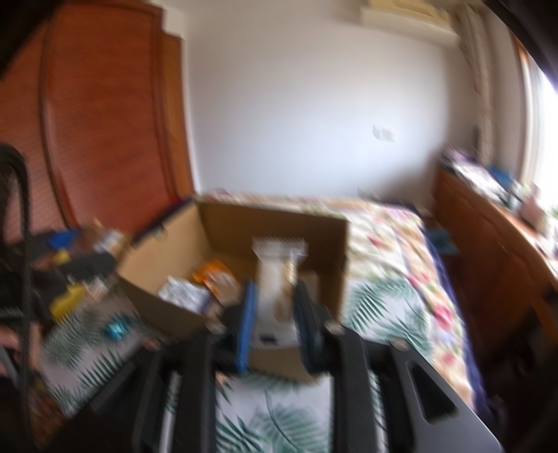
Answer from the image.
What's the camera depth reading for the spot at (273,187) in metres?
2.13

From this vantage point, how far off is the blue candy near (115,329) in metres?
0.26

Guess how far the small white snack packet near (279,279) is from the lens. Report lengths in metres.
0.12

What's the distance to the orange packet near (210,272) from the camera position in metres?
0.39

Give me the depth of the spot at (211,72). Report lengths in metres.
1.62

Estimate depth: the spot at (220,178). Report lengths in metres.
2.24

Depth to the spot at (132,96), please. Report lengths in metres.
0.75

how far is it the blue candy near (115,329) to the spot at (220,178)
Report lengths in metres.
2.13

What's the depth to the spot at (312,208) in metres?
1.20

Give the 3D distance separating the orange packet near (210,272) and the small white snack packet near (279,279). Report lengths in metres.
0.30

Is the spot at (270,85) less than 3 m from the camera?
yes

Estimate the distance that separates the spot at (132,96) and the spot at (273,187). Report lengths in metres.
1.57

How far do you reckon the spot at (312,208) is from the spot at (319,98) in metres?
1.09

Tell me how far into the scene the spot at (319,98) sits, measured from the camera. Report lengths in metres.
1.55

